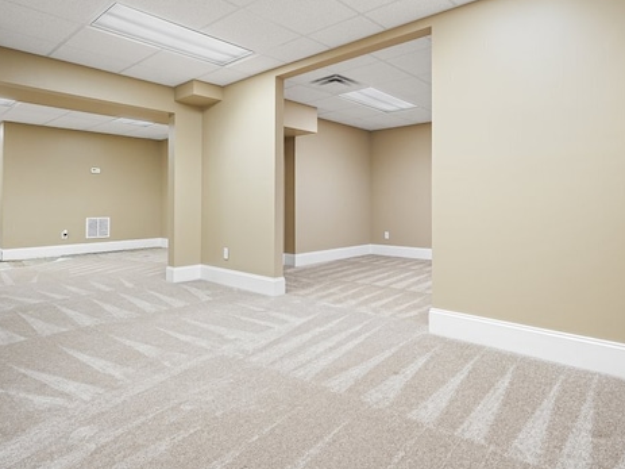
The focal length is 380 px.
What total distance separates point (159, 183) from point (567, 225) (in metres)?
9.29

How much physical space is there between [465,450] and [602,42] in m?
2.46

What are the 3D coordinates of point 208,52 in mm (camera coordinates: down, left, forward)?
(-1917, 1060, 4012)

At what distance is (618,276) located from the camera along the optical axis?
6.81 feet

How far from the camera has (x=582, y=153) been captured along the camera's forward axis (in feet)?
7.16

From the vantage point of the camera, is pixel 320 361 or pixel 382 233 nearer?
pixel 320 361

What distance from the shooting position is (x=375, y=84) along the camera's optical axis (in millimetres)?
4765

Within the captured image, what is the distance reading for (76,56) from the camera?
13.7 ft

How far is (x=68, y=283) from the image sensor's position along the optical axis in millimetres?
5510

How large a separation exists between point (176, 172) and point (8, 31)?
2.10 meters

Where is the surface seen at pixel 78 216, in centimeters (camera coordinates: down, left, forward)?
(-41, 485, 867)

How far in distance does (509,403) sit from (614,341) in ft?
2.87

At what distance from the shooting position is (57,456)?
5.64 feet

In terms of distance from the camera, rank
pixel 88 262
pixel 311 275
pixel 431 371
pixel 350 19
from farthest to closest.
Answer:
pixel 88 262
pixel 311 275
pixel 350 19
pixel 431 371

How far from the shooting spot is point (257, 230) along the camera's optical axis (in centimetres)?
465

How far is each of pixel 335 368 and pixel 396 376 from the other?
39 cm

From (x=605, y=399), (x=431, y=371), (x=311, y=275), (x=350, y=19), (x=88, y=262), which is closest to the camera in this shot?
(x=605, y=399)

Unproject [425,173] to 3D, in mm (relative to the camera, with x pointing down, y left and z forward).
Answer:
(-1173, -2203, 6941)

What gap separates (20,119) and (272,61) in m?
5.90

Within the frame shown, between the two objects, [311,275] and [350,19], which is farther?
[311,275]

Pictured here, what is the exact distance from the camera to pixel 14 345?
3115mm

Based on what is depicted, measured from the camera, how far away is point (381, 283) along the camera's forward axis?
5028 mm

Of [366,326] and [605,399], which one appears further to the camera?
[366,326]
